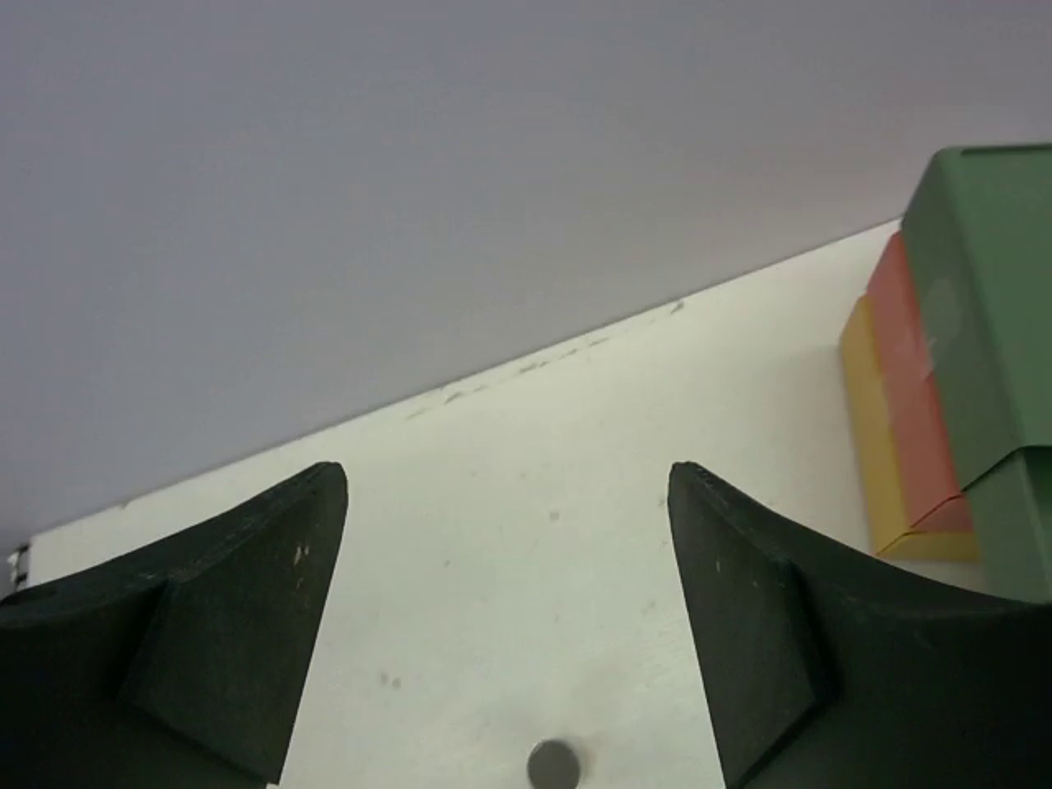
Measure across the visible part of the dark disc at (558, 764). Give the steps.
True span ≈ 2.8 cm
Opposite edges: (528, 764), (579, 764)
Span in the image = 579 − 528 = 51 px
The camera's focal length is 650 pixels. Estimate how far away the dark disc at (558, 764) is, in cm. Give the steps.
Depth = focal length × true span ÷ span in the image = 650 × 2.8 ÷ 51 = 35.7 cm
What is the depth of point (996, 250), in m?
0.35
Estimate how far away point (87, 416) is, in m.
0.49
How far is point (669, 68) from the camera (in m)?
0.41
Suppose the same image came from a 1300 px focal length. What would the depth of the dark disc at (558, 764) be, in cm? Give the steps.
Depth = focal length × true span ÷ span in the image = 1300 × 2.8 ÷ 51 = 71.4 cm
